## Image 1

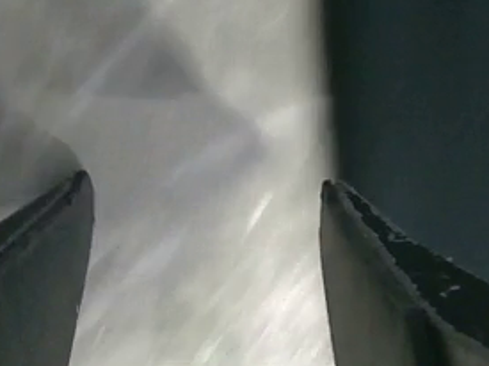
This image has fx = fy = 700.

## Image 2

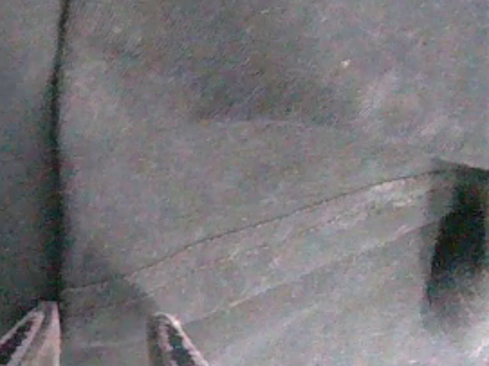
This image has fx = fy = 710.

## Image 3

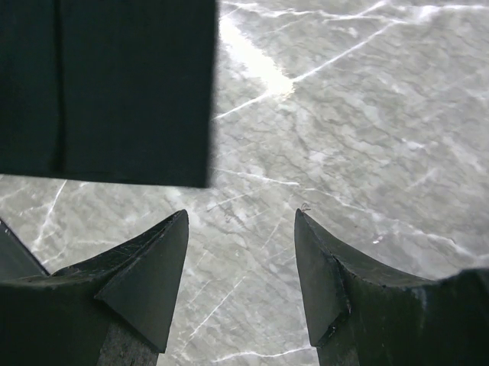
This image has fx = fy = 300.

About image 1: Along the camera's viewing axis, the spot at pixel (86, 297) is 17.2 cm out.
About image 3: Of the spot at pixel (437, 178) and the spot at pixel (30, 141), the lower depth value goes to the spot at pixel (437, 178).
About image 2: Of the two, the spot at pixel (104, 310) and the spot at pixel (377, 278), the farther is the spot at pixel (377, 278).
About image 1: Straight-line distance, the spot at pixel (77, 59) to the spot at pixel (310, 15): 5.5 cm.
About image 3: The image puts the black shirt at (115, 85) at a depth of 29.1 cm.
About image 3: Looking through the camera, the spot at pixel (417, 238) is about 24.9 cm away.
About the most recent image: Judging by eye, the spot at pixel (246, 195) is 27.7 cm from the camera.
